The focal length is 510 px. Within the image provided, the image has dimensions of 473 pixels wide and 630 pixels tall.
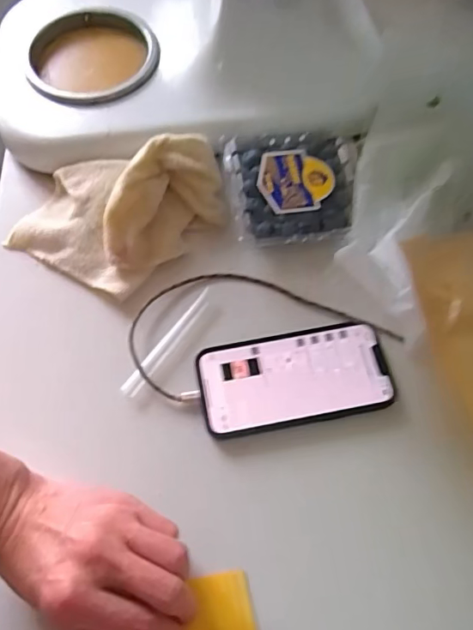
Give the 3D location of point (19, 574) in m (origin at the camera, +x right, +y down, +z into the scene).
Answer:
(-0.126, 0.151, 0.289)

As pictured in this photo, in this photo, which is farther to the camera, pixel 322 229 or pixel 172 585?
pixel 322 229

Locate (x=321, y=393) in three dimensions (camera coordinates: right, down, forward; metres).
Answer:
(0.065, 0.060, 0.391)

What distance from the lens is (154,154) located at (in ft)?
1.434

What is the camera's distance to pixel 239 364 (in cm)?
40.0

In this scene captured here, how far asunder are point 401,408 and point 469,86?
279mm

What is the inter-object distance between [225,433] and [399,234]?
0.634 feet

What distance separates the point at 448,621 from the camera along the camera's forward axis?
39.8cm

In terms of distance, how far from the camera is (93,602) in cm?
27.7

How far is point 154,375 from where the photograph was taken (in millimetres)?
399

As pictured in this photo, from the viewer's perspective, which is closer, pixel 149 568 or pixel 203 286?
pixel 149 568

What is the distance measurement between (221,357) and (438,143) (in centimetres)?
23.7

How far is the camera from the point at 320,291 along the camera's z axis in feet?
1.405

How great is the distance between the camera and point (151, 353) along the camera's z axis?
1.328 feet

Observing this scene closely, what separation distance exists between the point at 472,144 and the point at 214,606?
0.385 m

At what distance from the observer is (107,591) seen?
285mm

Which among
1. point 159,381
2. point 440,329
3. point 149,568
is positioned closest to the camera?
point 149,568

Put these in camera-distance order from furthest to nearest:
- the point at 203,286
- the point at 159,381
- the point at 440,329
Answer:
the point at 203,286 > the point at 159,381 > the point at 440,329

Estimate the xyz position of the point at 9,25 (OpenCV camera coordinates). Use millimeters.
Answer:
(-221, -281, 493)

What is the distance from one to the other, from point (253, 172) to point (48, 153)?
0.190 metres

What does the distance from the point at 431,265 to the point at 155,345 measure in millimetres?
220

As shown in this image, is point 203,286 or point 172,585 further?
point 203,286

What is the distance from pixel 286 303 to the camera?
1.411 feet
